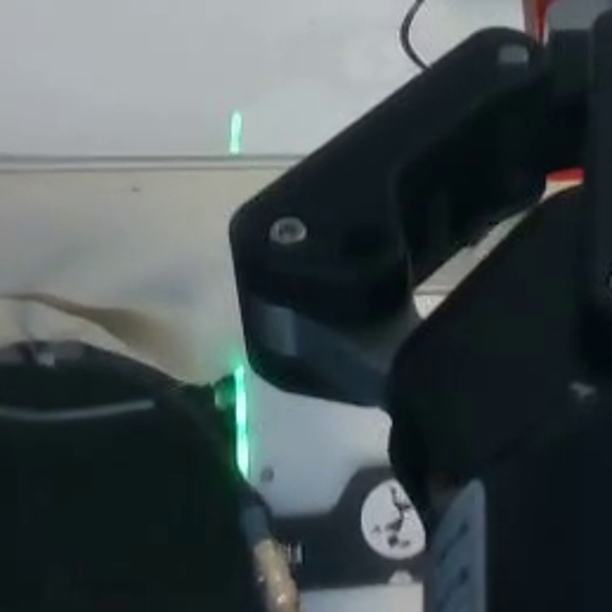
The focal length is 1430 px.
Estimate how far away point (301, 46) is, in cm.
36.4
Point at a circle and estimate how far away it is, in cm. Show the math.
Position in the image: (393, 530)
Edges: (373, 490), (408, 559)
Apparent span = √((408 - 373)² + (559 - 490)²) = 77 px
Real span ≈ 3.7 cm
Depth = focal length · real span / apparent span = 1430 · 3.7 / 77 = 68.7 cm
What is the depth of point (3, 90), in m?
0.386
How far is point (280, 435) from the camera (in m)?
0.728
